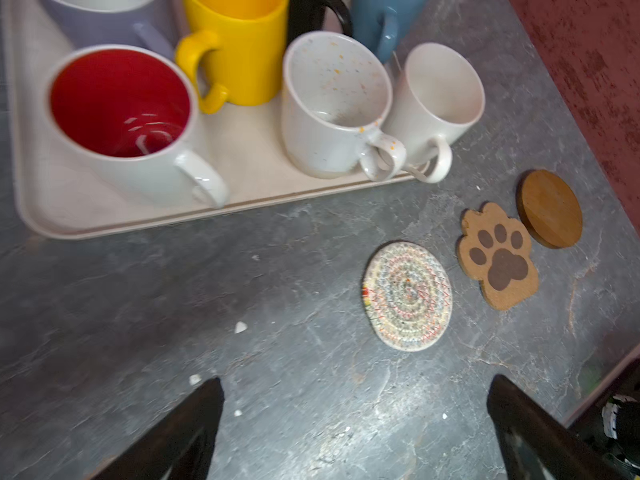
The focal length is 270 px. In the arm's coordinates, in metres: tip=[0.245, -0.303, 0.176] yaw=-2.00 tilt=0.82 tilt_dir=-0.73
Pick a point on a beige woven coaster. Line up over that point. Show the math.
Beige woven coaster: at (407, 296)
Spot straight below the gripper: (298, 355)
Gap right in the image ≈ 0.110 m
Gap up in the image ≈ 0.050 m
Image right, in the arm's axes = (cos(yaw), sin(yaw)) = (cos(-2.00), sin(-2.00)) = (-0.416, -0.909)
Image up, in the arm's axes = (-sin(yaw), cos(yaw)) = (0.909, -0.416)
Move = gap right * image right + gap up * image up = 0.110 * (-0.416, -0.909) + 0.050 * (0.909, -0.416) = (0.000, -0.121) m
Goal = tip + move = (0.245, -0.303) + (0.000, -0.121) = (0.245, -0.424) m
Distance to move = sqrt(0.000^2 + (-0.121)^2) = 0.121 m
Already lined up (within 0.02 m)? 0.121 >= 0.02, so no
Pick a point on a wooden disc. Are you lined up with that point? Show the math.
Wooden disc: at (551, 214)
Spot straight below the gripper: (298, 355)
Gap right in the image ≈ 0.340 m
Gap up in the image ≈ 0.161 m
Image right, in the arm's axes = (cos(yaw), sin(yaw)) = (cos(-2.00), sin(-2.00)) = (-0.416, -0.909)
Image up, in the arm's axes = (-sin(yaw), cos(yaw)) = (0.909, -0.416)
Move = gap right * image right + gap up * image up = 0.340 * (-0.416, -0.909) + 0.161 * (0.909, -0.416) = (0.005, -0.376) m
Goal = tip + move = (0.245, -0.303) + (0.005, -0.376) = (0.250, -0.679) m
Distance to move = sqrt(0.005^2 + (-0.376)^2) = 0.376 m
Lined up (within 0.02 m)? 0.376 >= 0.02, so no
